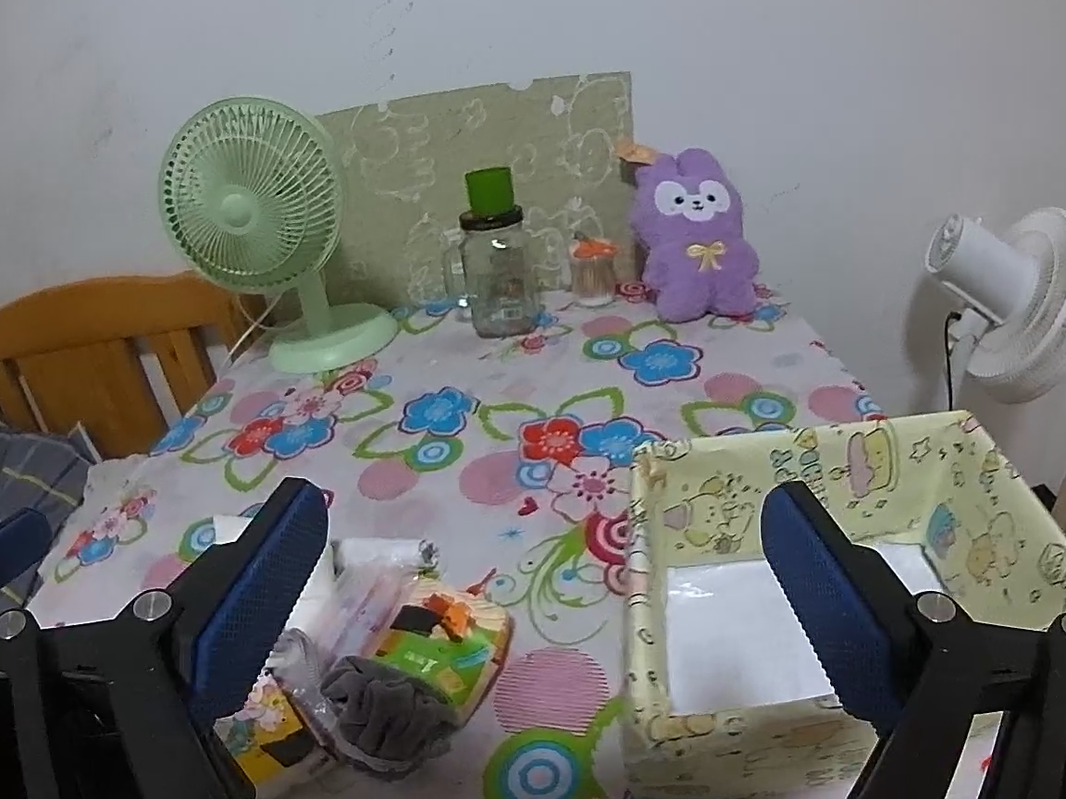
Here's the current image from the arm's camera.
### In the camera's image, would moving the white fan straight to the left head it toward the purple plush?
yes

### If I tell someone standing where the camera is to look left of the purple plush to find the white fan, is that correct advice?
no

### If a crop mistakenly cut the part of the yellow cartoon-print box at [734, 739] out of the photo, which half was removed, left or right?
right

